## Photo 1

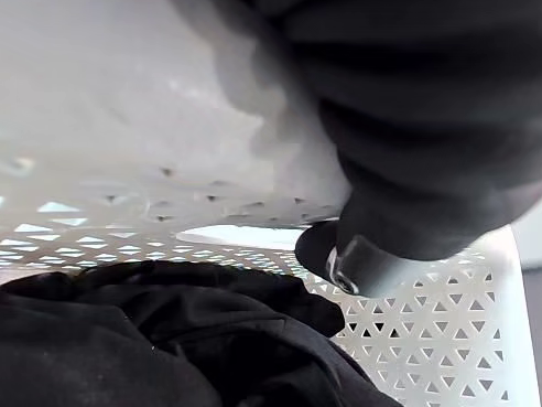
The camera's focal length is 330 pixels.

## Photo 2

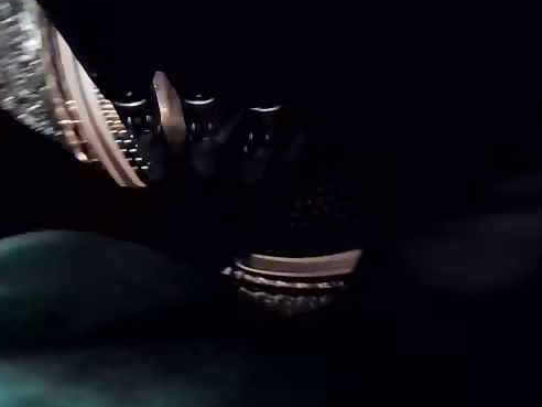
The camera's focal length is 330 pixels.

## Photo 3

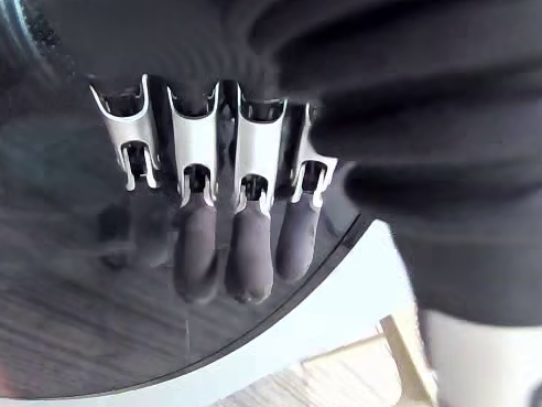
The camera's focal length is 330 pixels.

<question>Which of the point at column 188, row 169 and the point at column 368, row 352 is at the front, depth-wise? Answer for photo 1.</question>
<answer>The point at column 188, row 169</answer>
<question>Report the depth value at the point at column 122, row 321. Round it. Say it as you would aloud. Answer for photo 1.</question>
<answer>Ten centimetres</answer>
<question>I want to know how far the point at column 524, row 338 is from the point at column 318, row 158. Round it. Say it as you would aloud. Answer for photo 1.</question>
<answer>Twenty centimetres</answer>
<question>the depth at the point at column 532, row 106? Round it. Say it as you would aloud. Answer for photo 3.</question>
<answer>Five centimetres</answer>
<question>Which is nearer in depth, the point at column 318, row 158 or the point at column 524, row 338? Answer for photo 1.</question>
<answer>The point at column 318, row 158</answer>
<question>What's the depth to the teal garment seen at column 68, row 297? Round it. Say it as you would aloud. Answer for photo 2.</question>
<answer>Five centimetres</answer>
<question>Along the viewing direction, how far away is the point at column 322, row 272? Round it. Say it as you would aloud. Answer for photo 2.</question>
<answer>Eight centimetres</answer>
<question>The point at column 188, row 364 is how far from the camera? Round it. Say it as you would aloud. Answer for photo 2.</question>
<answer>Five centimetres</answer>
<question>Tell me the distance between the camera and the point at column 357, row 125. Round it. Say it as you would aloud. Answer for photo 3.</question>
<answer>Seven centimetres</answer>
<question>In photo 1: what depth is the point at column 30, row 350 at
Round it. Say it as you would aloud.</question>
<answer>Seven centimetres</answer>
